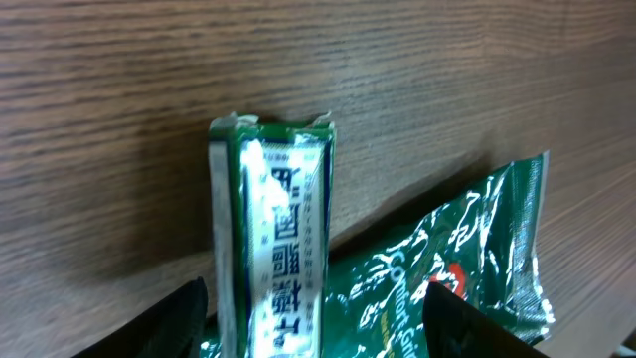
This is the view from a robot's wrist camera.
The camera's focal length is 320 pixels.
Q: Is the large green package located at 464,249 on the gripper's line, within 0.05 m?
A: no
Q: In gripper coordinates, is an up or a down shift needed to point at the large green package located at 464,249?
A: down
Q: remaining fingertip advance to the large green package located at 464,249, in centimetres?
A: 6.7
